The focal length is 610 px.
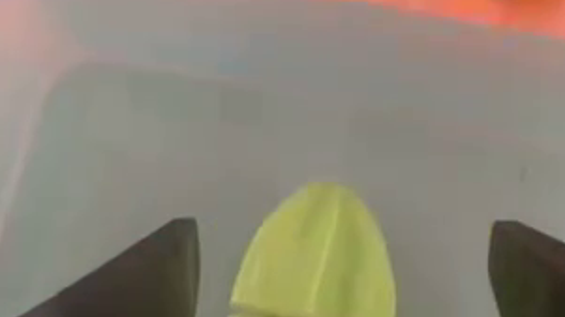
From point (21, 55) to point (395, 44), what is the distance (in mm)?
144

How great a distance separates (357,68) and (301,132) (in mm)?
33

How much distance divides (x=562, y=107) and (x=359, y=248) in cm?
10.2

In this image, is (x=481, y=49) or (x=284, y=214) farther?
(x=481, y=49)

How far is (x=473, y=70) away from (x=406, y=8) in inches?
1.41

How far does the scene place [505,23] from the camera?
9.36 inches

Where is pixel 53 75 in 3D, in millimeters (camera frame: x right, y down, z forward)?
(-86, -31, 229)

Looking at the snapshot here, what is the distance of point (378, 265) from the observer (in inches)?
7.17

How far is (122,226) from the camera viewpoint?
0.718 feet

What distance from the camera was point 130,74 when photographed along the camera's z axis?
0.23m

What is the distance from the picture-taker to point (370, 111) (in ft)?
0.75

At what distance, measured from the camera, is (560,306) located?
82mm

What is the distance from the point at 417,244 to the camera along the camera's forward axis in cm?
21.9

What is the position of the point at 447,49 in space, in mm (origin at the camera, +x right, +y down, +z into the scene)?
(63, -42, 234)

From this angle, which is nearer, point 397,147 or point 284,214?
point 284,214

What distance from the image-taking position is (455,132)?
0.23m

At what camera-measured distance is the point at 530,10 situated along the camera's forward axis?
23.9 cm

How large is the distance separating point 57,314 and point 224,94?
0.538ft

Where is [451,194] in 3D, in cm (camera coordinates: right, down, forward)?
(6.1, 1.3, 22.3)

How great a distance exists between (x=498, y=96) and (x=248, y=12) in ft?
0.33
